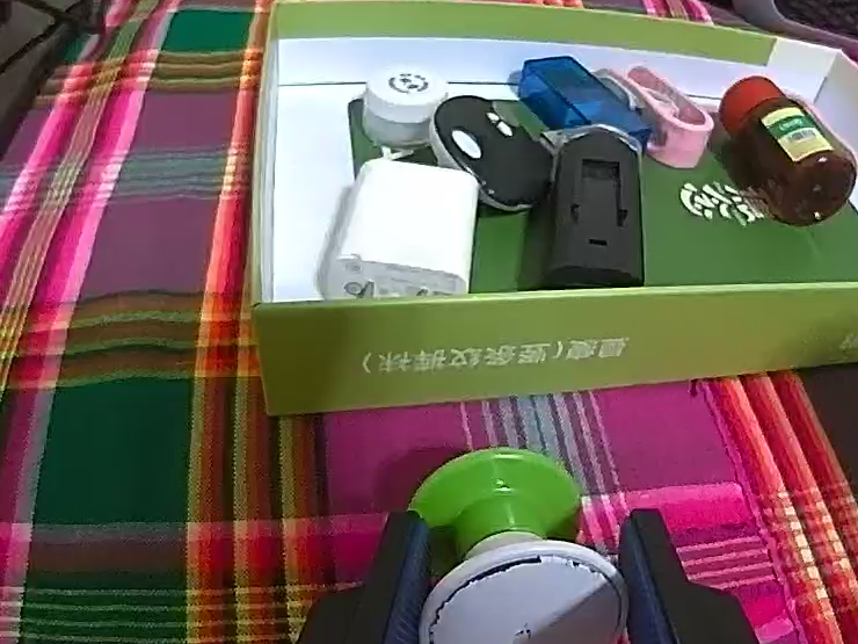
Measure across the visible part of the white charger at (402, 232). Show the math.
Real size ≈ 3.3 cm
Edge pixels: (334, 225), (472, 240)
Apparent size = √((472 − 334)² + (240 − 225)²) = 139 px
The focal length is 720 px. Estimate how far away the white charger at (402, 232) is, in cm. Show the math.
Depth = focal length × real size / apparent size = 720 × 3.3 / 139 = 17.1 cm
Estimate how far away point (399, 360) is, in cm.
14.6
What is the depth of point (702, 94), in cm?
28.2
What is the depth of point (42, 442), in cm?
13.6
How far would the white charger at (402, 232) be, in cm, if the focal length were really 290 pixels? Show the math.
Depth = focal length × real size / apparent size = 290 × 3.3 / 139 = 6.9 cm
